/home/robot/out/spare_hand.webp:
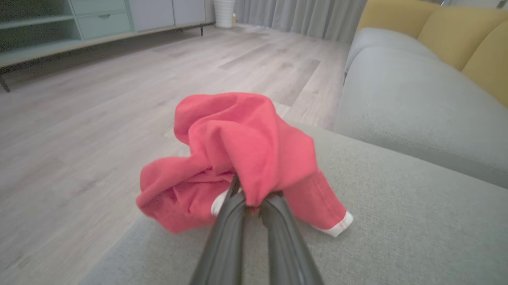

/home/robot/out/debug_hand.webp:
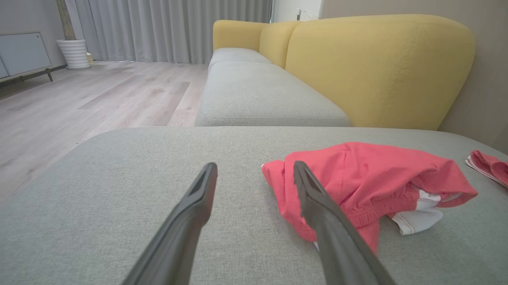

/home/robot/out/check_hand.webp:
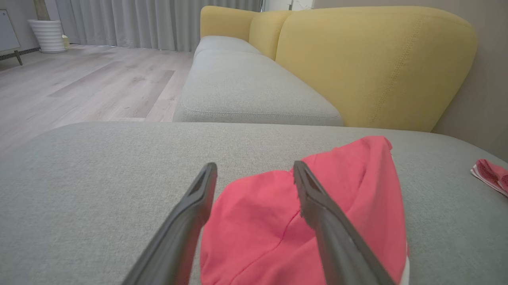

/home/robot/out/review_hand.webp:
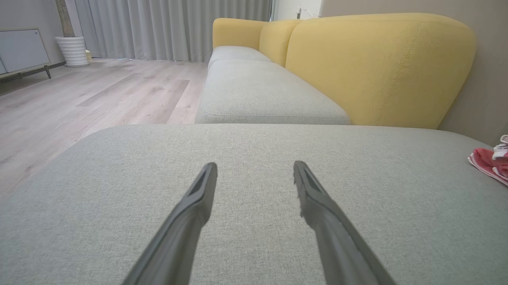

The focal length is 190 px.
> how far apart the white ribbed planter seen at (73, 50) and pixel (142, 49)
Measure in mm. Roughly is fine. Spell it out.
One thousand one millimetres
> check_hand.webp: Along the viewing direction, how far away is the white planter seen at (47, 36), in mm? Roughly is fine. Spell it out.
Two thousand one hundred sixty-seven millimetres
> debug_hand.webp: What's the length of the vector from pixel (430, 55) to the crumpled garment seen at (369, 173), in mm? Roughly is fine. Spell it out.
Six hundred three millimetres
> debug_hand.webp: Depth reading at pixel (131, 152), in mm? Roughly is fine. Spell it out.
Three hundred forty-nine millimetres
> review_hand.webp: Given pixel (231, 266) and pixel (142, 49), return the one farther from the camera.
Pixel (142, 49)
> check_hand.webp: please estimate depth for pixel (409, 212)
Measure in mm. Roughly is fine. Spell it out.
Two hundred forty millimetres
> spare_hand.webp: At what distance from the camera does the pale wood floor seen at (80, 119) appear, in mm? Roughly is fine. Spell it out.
Nine hundred five millimetres
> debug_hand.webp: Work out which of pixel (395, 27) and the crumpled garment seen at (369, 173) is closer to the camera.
The crumpled garment seen at (369, 173)
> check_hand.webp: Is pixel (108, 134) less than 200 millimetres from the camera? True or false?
False
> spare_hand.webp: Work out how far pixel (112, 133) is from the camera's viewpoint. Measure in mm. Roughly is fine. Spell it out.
Eight hundred fifty-six millimetres
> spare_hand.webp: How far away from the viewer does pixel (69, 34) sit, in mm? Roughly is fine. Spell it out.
One thousand two hundred ninety millimetres
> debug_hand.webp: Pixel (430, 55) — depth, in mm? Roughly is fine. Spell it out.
Five hundred forty-one millimetres
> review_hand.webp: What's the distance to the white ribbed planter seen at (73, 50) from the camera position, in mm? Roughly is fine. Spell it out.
Two thousand four hundred seven millimetres
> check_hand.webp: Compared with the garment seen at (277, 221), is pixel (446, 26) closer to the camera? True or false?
False
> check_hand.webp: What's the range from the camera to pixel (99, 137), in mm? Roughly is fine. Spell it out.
Three hundred twenty millimetres
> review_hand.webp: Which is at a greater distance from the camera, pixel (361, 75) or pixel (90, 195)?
Pixel (361, 75)
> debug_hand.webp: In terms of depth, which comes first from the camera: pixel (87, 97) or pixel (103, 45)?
Pixel (87, 97)
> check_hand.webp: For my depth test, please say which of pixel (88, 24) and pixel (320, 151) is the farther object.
Pixel (88, 24)
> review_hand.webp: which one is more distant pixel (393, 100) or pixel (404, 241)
Pixel (393, 100)
